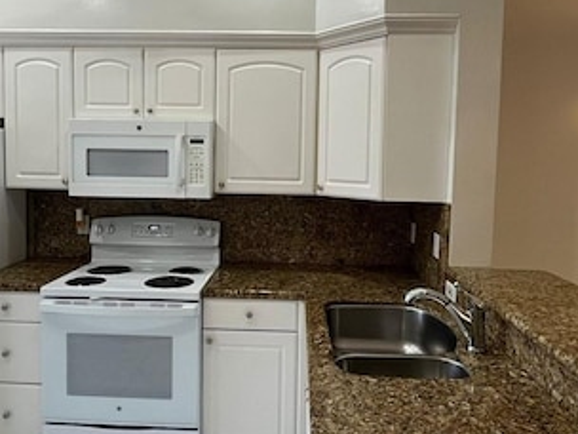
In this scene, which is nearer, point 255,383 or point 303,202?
point 255,383

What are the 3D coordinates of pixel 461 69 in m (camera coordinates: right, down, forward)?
(0.73, -0.63, 2.15)

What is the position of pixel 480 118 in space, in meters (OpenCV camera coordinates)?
(0.81, -0.43, 2.18)

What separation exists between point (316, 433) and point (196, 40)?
2074 millimetres

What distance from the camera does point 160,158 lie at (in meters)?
2.59

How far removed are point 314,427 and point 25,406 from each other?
6.41 ft

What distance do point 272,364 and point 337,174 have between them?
0.96m

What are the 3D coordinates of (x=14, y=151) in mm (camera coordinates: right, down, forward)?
(-1498, -362, 2687)

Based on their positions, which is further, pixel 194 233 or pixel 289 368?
pixel 194 233

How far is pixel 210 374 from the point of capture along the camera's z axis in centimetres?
246

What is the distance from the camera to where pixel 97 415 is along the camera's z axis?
7.97 ft

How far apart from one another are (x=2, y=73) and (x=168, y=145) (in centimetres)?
101

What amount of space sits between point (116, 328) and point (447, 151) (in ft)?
5.60

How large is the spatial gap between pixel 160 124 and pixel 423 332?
1.60m

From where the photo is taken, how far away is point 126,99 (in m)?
2.65

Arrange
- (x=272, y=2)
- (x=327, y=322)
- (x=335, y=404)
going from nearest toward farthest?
1. (x=335, y=404)
2. (x=327, y=322)
3. (x=272, y=2)

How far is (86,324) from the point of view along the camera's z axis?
7.76 ft

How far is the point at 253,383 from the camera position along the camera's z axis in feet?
8.09

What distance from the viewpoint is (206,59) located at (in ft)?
8.56

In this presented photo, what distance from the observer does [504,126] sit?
269cm

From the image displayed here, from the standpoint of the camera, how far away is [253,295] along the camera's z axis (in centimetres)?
241

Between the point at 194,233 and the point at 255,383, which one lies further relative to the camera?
the point at 194,233

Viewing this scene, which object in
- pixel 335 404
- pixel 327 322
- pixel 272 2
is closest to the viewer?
pixel 335 404
